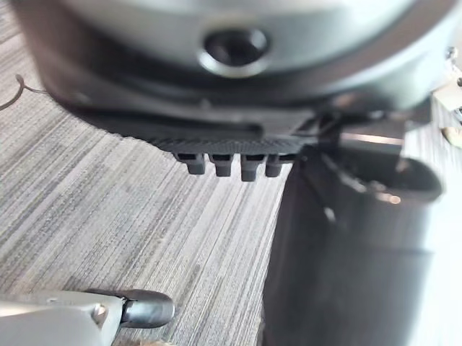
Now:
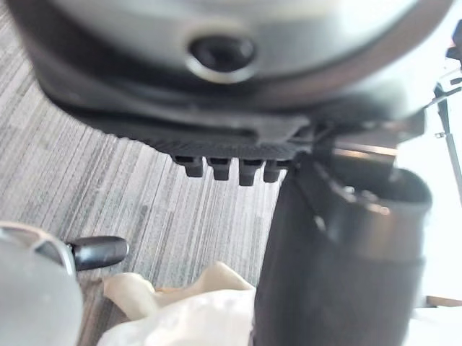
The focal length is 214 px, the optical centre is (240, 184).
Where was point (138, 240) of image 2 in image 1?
[184, 303]
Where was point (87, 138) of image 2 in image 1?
[164, 186]
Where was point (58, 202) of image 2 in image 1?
[123, 247]
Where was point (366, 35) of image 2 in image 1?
moved
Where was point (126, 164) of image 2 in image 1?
[191, 218]
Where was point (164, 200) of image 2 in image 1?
[217, 262]
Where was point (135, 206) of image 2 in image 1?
[189, 264]
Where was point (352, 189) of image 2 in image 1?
moved
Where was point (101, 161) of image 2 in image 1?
[170, 210]
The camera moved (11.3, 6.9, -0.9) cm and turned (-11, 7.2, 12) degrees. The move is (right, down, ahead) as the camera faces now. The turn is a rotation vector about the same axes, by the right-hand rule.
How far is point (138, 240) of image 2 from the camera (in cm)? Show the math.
In image 1: (184, 303)
Lens distortion: small
With the camera's turn undone = (184, 303) rotated by (11, -7.2, -12) degrees = (181, 268)
Disparity in x = 181 − 138 = 43 px
Pixels from centre = 181 − 240 = -59 px
Depth = (focal length × move right − pixels from centre × move ahead) / disparity = (214 × 11.3 − (-59) × (-0.9)) / 43 = (2418.2 − 53.1) / 43 = 2365.1 / 43 = 55.0 cm
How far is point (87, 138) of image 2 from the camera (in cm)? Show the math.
In image 1: (164, 186)
Lens distortion: small
With the camera's turn undone = (164, 186) rotated by (11, -7.2, -12) degrees = (129, 164)
Disparity in x = 129 − 87 = 42 px
Pixels from centre = 129 − 240 = -111 px
Depth = (focal length × move right − pixels from centre × move ahead) / disparity = (214 × 11.3 − (-111) × (-0.9)) / 42 = (2418.2 − 99.9) / 42 = 2318.3 / 42 = 55.2 cm
